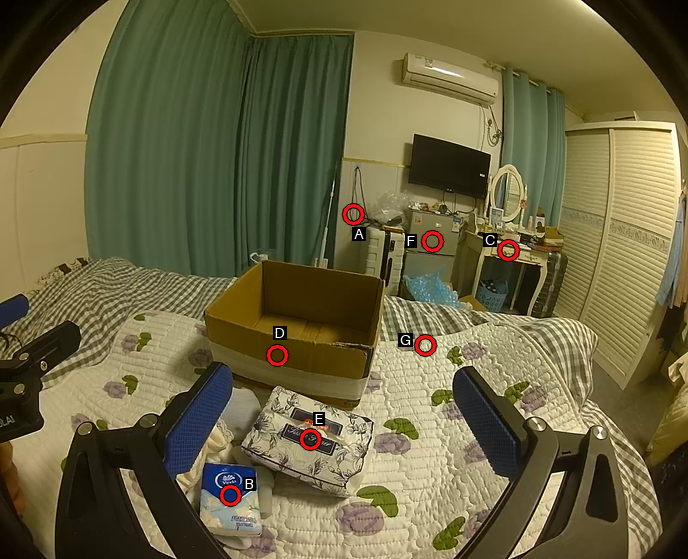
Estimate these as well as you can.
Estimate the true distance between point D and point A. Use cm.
198.1 centimetres
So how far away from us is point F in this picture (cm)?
182.3 centimetres
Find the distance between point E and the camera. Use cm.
21.8 centimetres
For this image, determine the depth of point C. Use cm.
178.0 centimetres
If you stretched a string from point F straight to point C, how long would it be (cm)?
64.8 centimetres
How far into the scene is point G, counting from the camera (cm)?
44.8 centimetres
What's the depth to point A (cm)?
214.2 centimetres
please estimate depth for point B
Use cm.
16.4 centimetres
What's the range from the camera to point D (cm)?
29.5 centimetres
